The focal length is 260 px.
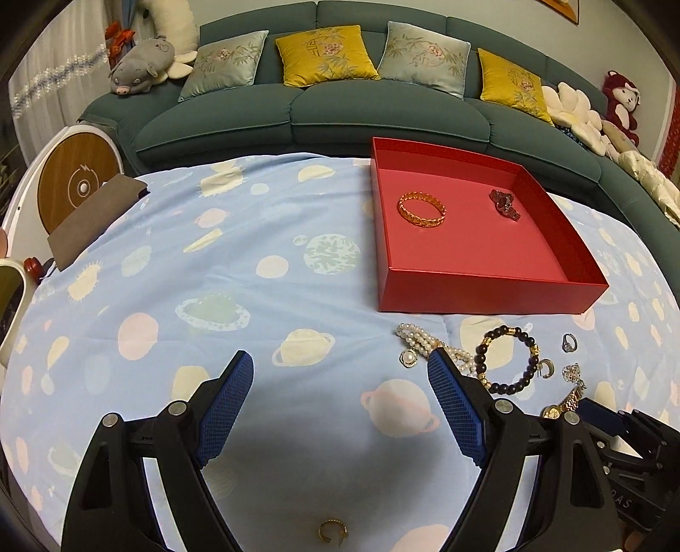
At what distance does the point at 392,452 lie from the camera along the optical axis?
13.8cm

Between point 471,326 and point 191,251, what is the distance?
0.865 feet

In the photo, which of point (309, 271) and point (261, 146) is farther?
point (261, 146)

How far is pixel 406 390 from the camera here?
164mm

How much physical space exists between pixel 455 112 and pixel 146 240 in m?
0.961

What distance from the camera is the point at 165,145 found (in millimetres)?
748

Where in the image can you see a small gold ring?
[334,530]

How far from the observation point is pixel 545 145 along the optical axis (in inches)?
27.05

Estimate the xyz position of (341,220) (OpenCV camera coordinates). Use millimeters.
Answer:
(1, -68, 270)

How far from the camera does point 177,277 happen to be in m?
0.216

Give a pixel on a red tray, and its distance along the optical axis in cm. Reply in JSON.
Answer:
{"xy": [488, 292], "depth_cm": 17.5}

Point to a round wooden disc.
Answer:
(76, 182)

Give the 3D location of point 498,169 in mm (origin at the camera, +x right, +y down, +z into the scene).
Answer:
(235, -174, 316)

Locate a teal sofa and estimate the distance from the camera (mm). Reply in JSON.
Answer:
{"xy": [340, 114], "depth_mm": 719}

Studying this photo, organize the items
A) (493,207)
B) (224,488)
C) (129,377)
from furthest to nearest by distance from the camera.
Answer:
(493,207)
(129,377)
(224,488)

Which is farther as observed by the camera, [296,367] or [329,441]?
[296,367]

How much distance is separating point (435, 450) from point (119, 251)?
1.267 feet

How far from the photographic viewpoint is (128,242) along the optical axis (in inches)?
9.89

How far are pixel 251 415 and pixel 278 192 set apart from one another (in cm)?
25.0

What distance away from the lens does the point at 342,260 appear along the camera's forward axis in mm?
235

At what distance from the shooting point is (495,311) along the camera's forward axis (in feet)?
0.635

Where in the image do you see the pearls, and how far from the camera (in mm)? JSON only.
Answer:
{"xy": [425, 346], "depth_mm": 173}
